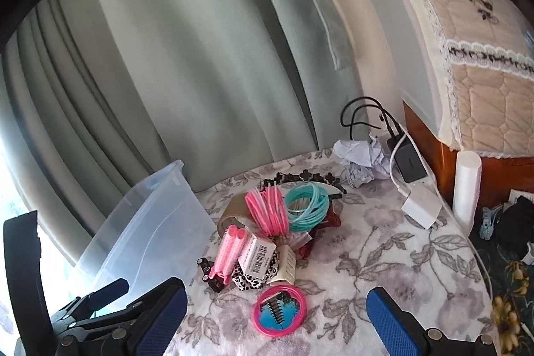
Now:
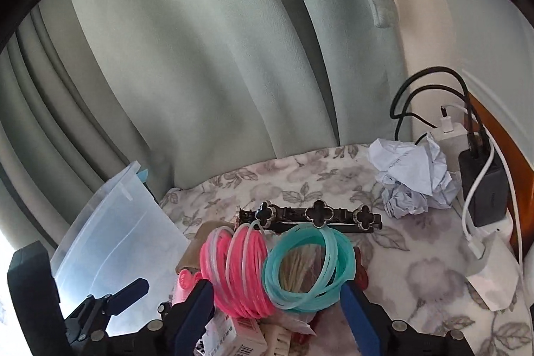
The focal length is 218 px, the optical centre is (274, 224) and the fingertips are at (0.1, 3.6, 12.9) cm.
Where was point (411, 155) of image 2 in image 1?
[359, 146]
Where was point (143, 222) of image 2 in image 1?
[181, 207]
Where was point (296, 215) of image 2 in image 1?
[295, 177]
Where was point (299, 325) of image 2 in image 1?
[302, 237]
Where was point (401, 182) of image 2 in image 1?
[353, 162]
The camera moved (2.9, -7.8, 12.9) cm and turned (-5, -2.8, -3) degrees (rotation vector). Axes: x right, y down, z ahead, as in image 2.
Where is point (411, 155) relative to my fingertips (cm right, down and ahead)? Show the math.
Same point in image 1: (359, 146)
Lens distortion: too large to triangulate
Estimated depth ≈ 16.4 cm
Right of the camera ≈ 12.6 cm
Down from the camera ≈ -6.3 cm
From the fingertips = (right, down, depth) − fingertips = (12.6, -6.3, 16.4) − (0.1, 3.6, 12.9) = (12.5, -9.9, 3.5) cm
Between the fingers? no
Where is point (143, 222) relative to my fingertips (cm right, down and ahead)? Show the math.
Same point in image 1: (181, 207)
Lens distortion: too large to triangulate
Estimated depth ≈ 24.8 cm
Right of the camera ≈ -17.1 cm
Down from the camera ≈ -0.2 cm
From the fingertips = (right, down, depth) − fingertips = (-17.1, -0.2, 24.8) − (0.1, 3.6, 12.9) = (-17.2, -3.8, 11.9) cm
Between the fingers? no
